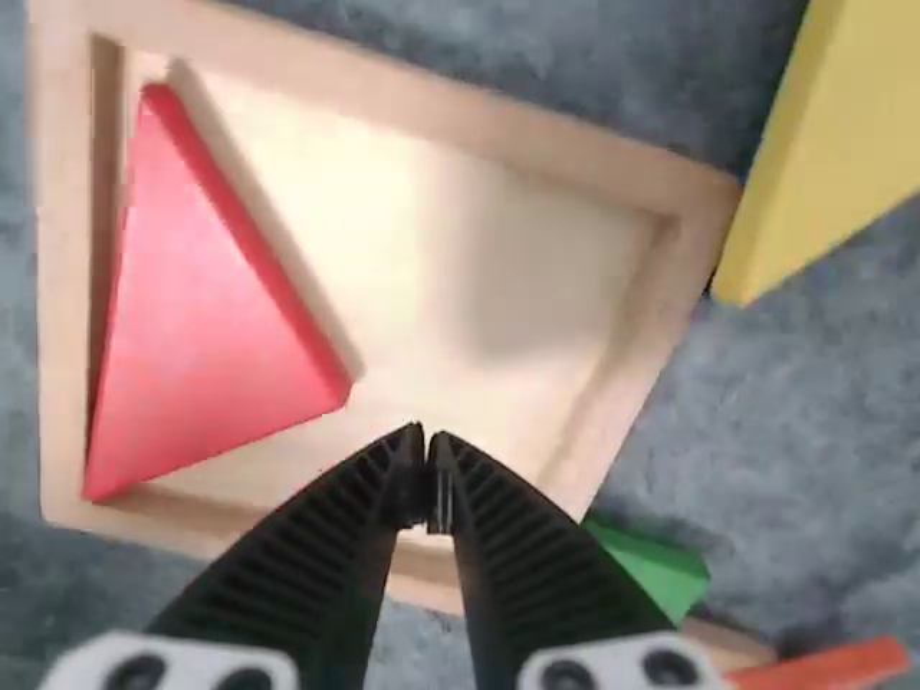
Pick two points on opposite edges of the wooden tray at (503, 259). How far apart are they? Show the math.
Physical size ≈ 13.2 cm
Edge pixels: (39, 278), (706, 278)
Size in pixels = 706 - 39 = 667 px
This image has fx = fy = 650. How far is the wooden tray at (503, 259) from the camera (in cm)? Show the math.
Depth = focal length · physical size / size in pixels = 650 · 13.2 / 667 = 12.9 cm
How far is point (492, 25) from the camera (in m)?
0.114
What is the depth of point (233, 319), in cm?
13.3
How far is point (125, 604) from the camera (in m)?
0.192
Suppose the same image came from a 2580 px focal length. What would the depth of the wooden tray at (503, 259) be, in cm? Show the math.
Depth = focal length · physical size / size in pixels = 2580 · 13.2 / 667 = 51.1 cm
